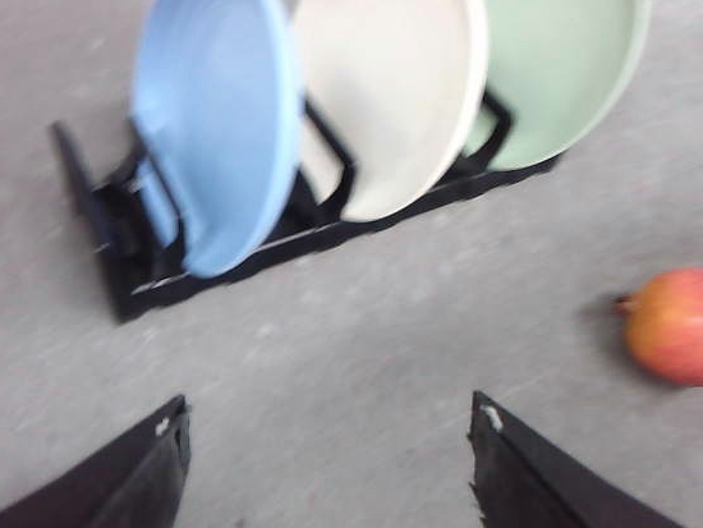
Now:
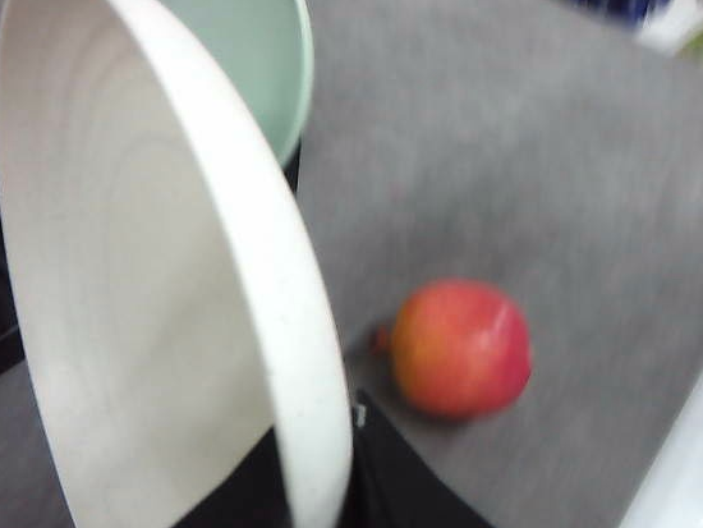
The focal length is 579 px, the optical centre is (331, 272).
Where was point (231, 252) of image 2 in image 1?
moved
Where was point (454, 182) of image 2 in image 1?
[695, 195]
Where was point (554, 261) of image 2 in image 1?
out of view
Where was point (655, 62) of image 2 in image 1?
out of view
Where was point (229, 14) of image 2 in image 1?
[558, 12]
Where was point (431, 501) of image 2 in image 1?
on the gripper
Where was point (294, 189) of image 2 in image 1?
[553, 167]
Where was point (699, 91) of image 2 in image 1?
out of view
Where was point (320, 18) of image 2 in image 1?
hidden
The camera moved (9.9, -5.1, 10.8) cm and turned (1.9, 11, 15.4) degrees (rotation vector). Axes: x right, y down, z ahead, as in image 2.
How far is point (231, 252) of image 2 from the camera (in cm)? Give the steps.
Match in image 1: it moved, so can't triangulate
Estimated depth ~ 7.9 cm
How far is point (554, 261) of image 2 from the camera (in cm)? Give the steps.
Match in image 1: out of view, so can't triangulate
Estimated depth ~ 45.5 cm
